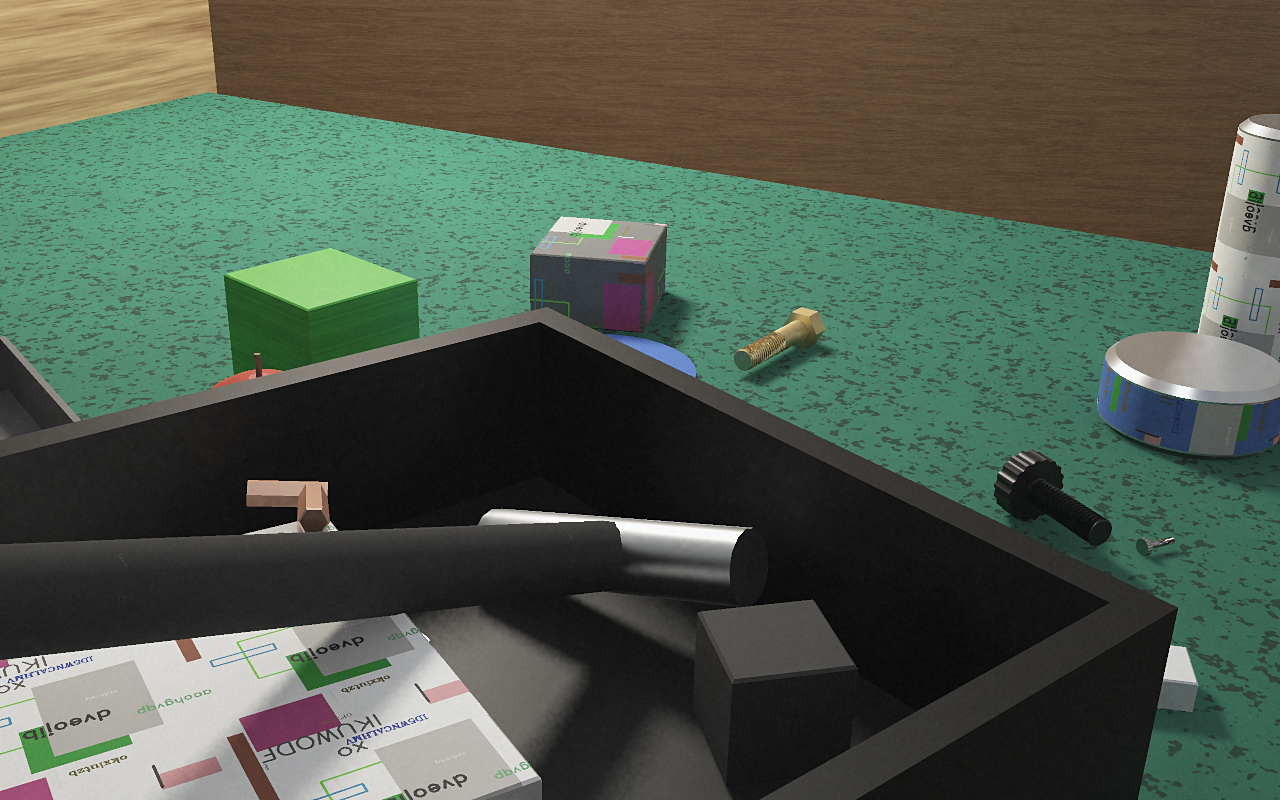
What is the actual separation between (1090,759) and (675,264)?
555 mm

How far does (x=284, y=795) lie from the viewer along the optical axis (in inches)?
12.86

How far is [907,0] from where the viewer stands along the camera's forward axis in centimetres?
284.3

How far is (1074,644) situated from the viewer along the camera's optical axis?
36.7 cm

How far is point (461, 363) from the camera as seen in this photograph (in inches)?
22.04

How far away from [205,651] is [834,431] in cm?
35.9

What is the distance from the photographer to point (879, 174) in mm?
2990

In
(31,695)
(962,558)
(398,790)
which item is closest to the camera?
(398,790)

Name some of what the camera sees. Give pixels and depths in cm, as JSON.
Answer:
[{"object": "can", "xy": [1191, 395], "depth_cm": 63.3}, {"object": "box", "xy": [316, 310], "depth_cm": 64.0}]

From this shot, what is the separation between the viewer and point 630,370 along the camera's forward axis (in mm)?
537

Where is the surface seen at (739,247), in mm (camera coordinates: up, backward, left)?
(103, -931, -67)

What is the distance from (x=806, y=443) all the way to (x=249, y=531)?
212 millimetres

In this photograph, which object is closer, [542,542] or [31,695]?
[31,695]

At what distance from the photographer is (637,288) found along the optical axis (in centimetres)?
76.9

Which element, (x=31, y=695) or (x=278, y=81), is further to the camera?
(x=278, y=81)

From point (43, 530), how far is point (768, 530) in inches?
9.83

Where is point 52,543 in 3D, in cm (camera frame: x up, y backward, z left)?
(-3.2, -31.0, 13.2)

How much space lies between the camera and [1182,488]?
24.33 inches
